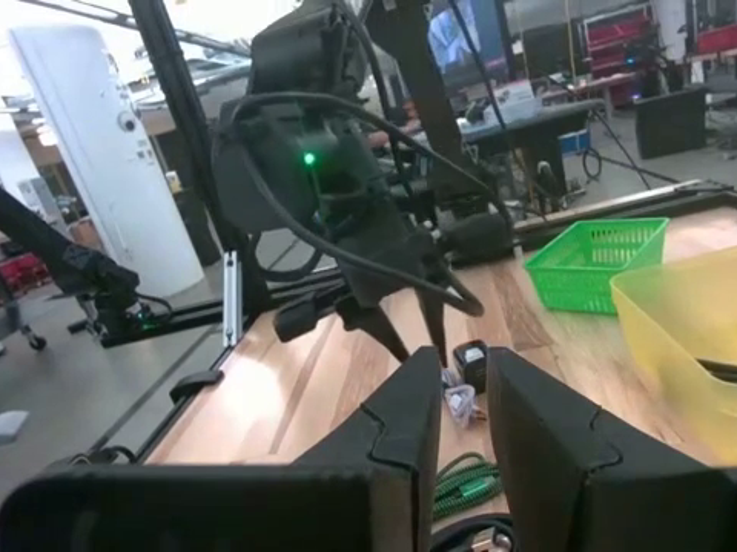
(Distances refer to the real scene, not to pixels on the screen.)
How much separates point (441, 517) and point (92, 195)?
3.782m

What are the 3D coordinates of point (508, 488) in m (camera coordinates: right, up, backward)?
(0.025, -0.038, -0.086)

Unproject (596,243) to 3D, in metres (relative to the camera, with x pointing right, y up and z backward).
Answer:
(0.291, 0.042, -0.611)

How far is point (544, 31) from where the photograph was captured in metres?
3.555

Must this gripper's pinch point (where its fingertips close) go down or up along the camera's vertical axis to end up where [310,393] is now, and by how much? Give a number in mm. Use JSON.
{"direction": "down", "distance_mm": 102}

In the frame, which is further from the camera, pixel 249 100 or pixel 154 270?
pixel 154 270

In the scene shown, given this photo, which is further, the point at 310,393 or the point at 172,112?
the point at 172,112

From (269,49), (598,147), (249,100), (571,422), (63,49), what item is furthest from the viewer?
(598,147)

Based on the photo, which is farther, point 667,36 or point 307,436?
point 667,36

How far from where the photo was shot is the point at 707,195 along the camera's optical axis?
70.0 centimetres

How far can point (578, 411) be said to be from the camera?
0.071m

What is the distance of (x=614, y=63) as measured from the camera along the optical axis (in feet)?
11.660

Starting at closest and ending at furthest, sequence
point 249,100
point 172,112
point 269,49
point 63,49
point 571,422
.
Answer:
point 571,422, point 249,100, point 269,49, point 172,112, point 63,49

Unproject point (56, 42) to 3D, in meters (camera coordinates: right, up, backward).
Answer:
(-1.958, 1.478, -3.335)

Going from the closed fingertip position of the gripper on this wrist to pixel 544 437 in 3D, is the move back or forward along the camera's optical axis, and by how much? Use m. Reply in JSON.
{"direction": "back", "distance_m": 0.039}

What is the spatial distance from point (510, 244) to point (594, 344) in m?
0.316

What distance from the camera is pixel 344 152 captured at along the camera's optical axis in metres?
0.333

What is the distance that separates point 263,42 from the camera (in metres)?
0.357

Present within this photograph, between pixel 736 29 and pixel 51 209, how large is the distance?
532.9 cm

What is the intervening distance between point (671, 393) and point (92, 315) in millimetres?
846

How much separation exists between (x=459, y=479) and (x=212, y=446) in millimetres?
252

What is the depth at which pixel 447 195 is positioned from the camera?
2.376 feet

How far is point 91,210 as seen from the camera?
3535mm

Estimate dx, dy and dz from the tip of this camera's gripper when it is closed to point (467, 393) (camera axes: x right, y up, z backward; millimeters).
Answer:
(64, -81, -309)

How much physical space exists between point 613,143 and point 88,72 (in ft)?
12.278

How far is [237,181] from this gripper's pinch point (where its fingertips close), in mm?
231

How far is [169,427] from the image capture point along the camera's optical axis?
539mm
